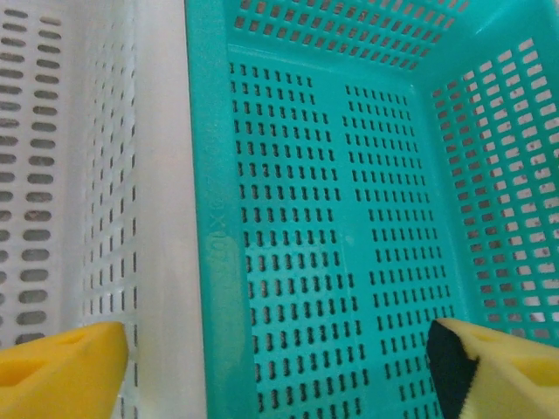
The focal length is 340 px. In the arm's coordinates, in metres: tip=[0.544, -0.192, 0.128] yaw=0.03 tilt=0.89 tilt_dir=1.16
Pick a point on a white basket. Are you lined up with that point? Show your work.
White basket: at (98, 217)
Where the gripper would land if lowered straight down: (192, 332)
Offset right in the image: about -0.051 m
Offset up in the image: about 0.046 m
Image right, in the arm's axes = (cos(yaw), sin(yaw)) = (cos(0.03), sin(0.03)) = (1.000, 0.030)
Image up, in the arm's axes = (-sin(yaw), cos(yaw)) = (-0.030, 1.000)
Move = offset right * image right + offset up * image up = -0.051 * (1.000, 0.030) + 0.046 * (-0.030, 1.000) = (-0.052, 0.044) m
Target = tip + move = (0.544, -0.192) + (-0.052, 0.044) = (0.492, -0.148) m
Length of the move = sqrt((-0.052)^2 + 0.044^2) = 0.068 m
Lined up (within 0.02 m)? 0.068 >= 0.02, so no
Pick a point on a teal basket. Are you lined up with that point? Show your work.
Teal basket: at (377, 137)
Where the gripper would land if lowered straight down: (192, 332)
Offset right in the image: about 0.138 m
Offset up in the image: about 0.147 m
Image right, in the arm's axes = (cos(yaw), sin(yaw)) = (cos(0.03), sin(0.03)) = (1.000, 0.030)
Image up, in the arm's axes = (-sin(yaw), cos(yaw)) = (-0.030, 1.000)
Move = offset right * image right + offset up * image up = 0.138 * (1.000, 0.030) + 0.147 * (-0.030, 1.000) = (0.134, 0.151) m
Target = tip + move = (0.544, -0.192) + (0.134, 0.151) = (0.678, -0.041) m
Length of the move = sqrt(0.134^2 + 0.151^2) = 0.202 m
Lined up (within 0.02 m)? 0.202 >= 0.02, so no
